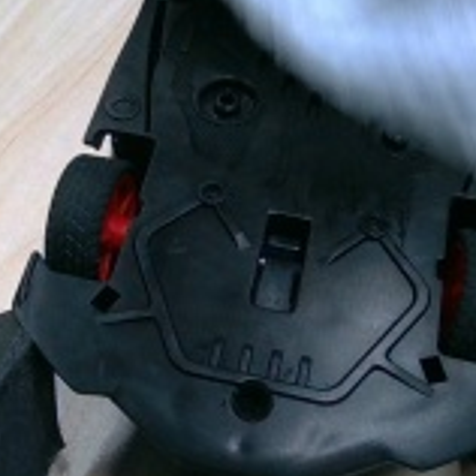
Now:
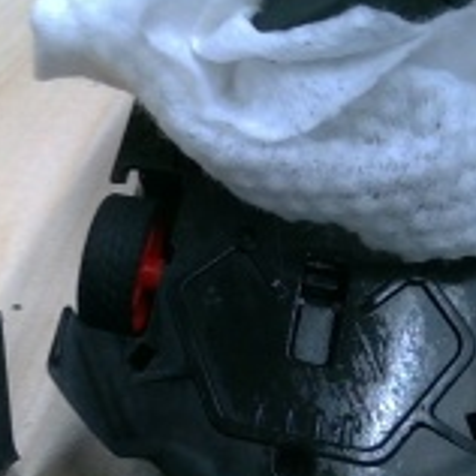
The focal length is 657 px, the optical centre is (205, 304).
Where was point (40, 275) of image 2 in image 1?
hidden
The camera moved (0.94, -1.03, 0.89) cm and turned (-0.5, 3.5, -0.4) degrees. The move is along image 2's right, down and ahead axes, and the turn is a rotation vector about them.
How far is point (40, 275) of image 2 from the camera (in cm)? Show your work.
In image 1: hidden, so can't triangulate
Depth ≈ 12.7 cm
